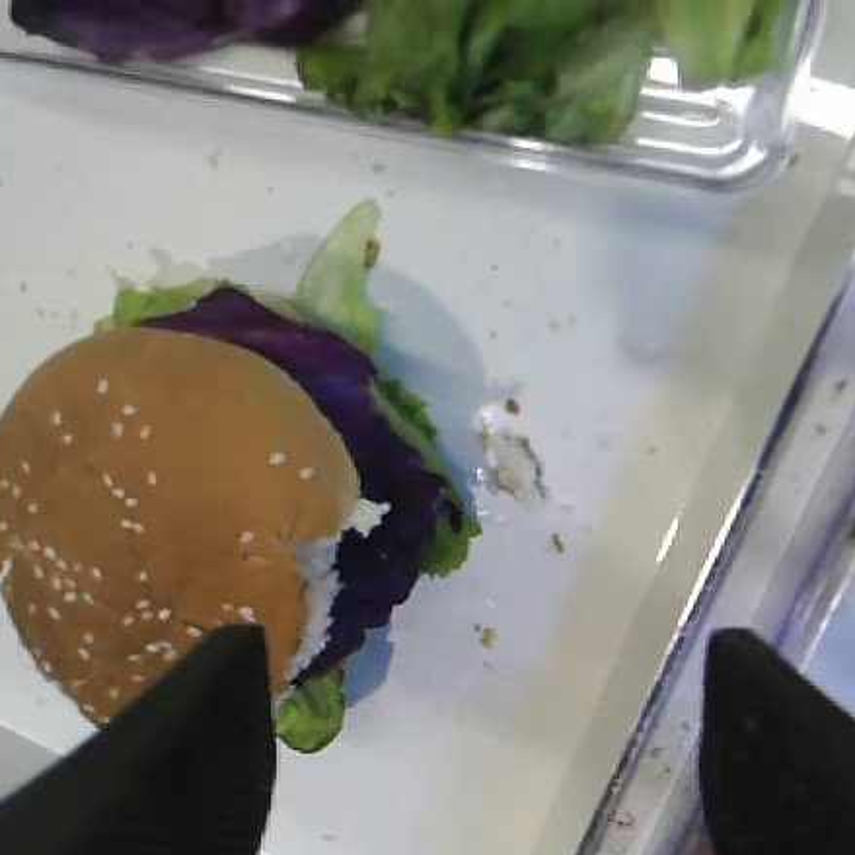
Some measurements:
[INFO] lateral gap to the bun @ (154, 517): Left 63 mm
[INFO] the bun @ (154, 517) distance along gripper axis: 65 mm
